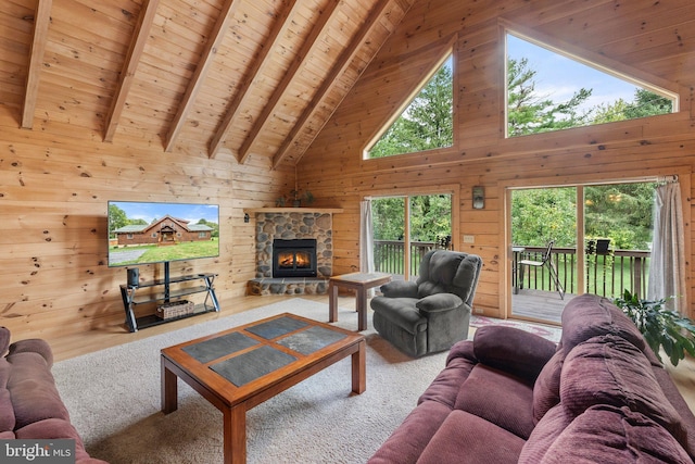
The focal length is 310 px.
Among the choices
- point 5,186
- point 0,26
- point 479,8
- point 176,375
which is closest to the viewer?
point 176,375

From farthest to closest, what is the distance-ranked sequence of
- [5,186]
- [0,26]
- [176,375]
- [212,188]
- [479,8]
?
[212,188] → [479,8] → [5,186] → [0,26] → [176,375]

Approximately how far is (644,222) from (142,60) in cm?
619

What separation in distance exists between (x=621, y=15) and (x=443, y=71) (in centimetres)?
211

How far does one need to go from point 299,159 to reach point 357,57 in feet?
7.61

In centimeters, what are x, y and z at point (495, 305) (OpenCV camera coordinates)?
(211, 105, 440)

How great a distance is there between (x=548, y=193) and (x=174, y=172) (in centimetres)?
546

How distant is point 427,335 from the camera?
3.14 m

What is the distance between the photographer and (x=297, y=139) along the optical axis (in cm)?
606

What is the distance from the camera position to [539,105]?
13.6 ft

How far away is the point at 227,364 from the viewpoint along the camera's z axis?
2037 mm

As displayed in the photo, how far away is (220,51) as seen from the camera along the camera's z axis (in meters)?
3.99

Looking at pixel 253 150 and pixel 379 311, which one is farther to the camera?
pixel 253 150

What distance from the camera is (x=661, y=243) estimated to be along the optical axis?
3.33 metres

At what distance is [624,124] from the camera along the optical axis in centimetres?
348

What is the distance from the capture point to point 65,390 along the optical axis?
2.57m

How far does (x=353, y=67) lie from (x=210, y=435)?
5.51 m

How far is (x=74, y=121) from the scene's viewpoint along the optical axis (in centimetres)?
386

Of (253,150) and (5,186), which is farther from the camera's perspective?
(253,150)

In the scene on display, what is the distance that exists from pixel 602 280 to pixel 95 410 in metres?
5.63

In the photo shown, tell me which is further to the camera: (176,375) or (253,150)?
(253,150)

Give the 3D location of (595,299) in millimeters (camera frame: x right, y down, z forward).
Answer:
(1383, 375, 1726)

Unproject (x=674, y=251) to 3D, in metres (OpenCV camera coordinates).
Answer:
(3.43, 0.20, 3.24)
